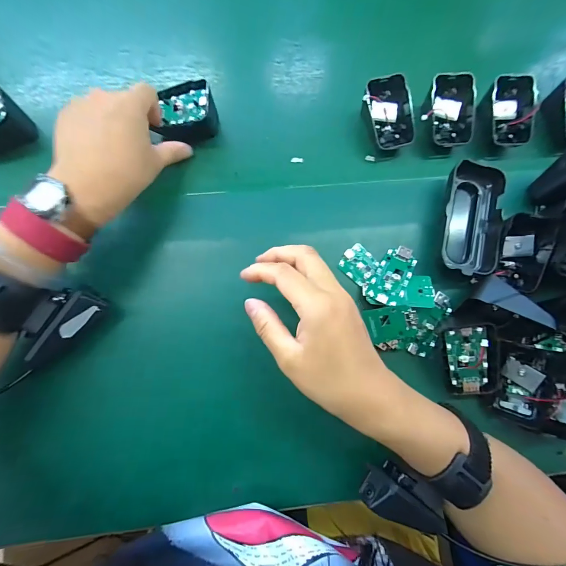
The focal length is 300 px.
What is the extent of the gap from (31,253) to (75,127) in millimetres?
97

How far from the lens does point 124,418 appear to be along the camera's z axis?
0.294 meters

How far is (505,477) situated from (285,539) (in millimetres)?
183

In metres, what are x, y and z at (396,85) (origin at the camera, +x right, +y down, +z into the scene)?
(0.115, -0.200, 0.308)

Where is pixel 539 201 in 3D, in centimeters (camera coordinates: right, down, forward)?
(25.7, -8.1, 30.4)

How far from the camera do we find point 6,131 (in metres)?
0.307

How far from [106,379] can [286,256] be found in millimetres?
213

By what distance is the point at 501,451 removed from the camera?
9.92 inches

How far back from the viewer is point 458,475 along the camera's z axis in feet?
0.686

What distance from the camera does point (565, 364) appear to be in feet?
0.890

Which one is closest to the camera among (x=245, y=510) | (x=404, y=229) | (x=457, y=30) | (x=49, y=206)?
(x=49, y=206)

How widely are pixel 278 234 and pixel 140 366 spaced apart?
213mm

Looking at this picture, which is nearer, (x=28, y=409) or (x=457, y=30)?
(x=28, y=409)

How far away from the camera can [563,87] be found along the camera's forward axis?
0.318 meters

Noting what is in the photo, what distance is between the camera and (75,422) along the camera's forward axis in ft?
0.894

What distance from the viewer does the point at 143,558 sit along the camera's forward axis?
19.2cm

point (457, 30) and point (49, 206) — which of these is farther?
point (457, 30)

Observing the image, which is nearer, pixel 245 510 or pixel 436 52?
pixel 245 510

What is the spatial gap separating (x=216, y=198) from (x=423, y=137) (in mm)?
238

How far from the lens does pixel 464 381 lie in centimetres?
27.1

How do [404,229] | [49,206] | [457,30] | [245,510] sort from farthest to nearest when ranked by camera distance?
[457,30] > [404,229] > [245,510] > [49,206]

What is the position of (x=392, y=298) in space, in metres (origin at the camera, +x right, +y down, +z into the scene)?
(0.101, 0.015, 0.280)

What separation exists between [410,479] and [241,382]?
0.192m
